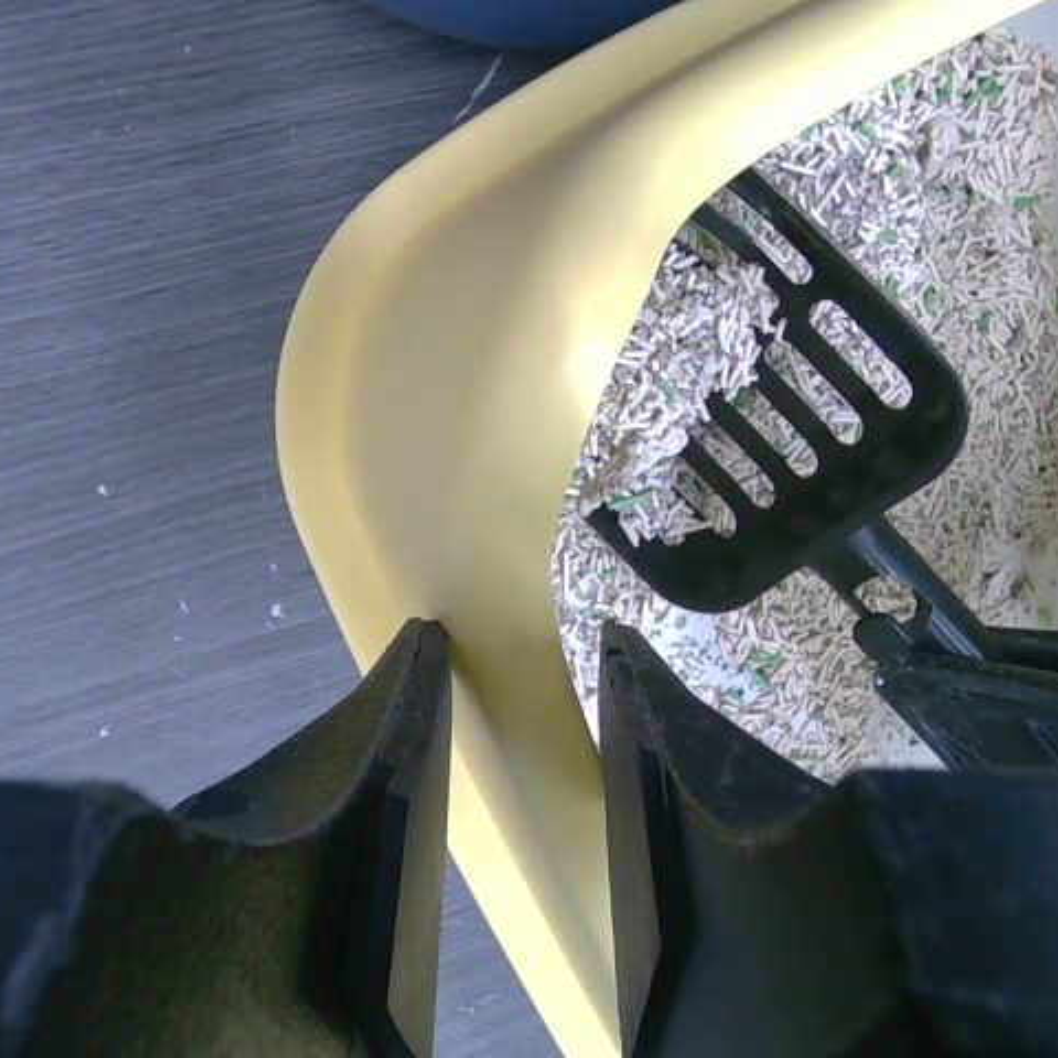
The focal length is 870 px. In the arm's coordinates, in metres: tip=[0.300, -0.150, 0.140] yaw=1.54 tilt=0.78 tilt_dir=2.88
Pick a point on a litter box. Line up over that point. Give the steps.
Litter box: at (424, 468)
Where the gripper would land: (526, 639)
Error right in the image ≈ -0.017 m
Error up in the image ≈ 0.029 m
Image right, in the arm's axes = (cos(yaw), sin(yaw)) = (cos(1.54), sin(1.54)) = (0.031, 1.000)
Image up, in the arm's axes = (-sin(yaw), cos(yaw)) = (-1.000, 0.031)
Move = error right × image right + error up × image up = -0.017 × (0.031, 1.000) + 0.029 × (-1.000, 0.031) = (-0.030, -0.016) m
New position = tip + move = (0.300, -0.150) + (-0.030, -0.016) = (0.270, -0.166) m
Length of the move = √((-0.030)² + (-0.016)²) = 0.034 m
Lined up to begin with (within 0.02 m)? 0.034 ≥ 0.02, so no
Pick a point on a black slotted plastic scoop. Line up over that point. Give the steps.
Black slotted plastic scoop: at (825, 523)
Where the gripper would land: (526, 639)
Error right in the image ≈ 0.093 m
Error up in the image ≈ 0.012 m
Image right, in the arm's axes = (cos(yaw), sin(yaw)) = (cos(1.54), sin(1.54)) = (0.031, 1.000)
Image up, in the arm's axes = (-sin(yaw), cos(yaw)) = (-1.000, 0.031)
Move = error right × image right + error up × image up = 0.093 × (0.031, 1.000) + 0.012 × (-1.000, 0.031) = (-0.009, 0.093) m
New position = tip + move = (0.300, -0.150) + (-0.009, 0.093) = (0.291, -0.057) m
Length of the move = √((-0.009)² + 0.093²) = 0.093 m
Lined up to begin with (within 0.02 m)? 0.093 ≥ 0.02, so no
